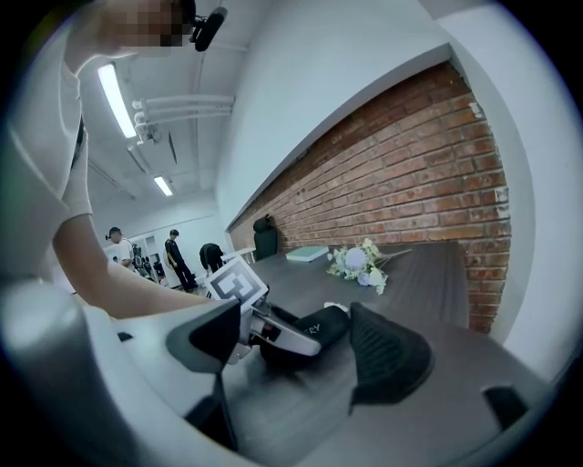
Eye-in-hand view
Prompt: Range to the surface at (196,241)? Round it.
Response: Somewhere near 412 cm.

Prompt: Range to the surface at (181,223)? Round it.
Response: Somewhere near 391 cm.

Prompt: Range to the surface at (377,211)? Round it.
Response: Somewhere near 61 cm.

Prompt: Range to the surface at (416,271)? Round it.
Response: Somewhere near 31 cm.

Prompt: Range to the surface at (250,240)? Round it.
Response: Somewhere near 256 cm.

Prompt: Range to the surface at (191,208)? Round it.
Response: Somewhere near 410 cm.

